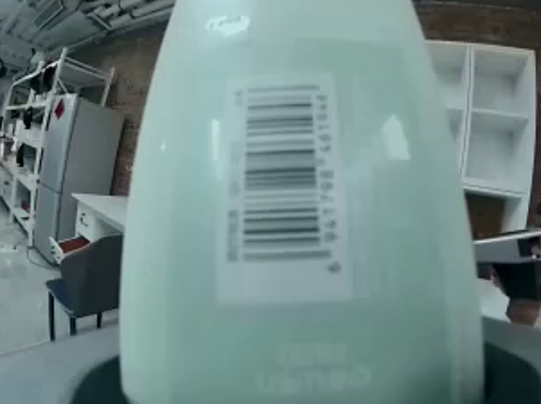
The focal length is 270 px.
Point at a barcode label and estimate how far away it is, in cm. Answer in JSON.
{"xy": [283, 250], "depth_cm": 7.0}
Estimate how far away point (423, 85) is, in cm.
9.1
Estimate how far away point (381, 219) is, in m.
0.074
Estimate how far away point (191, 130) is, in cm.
8.1
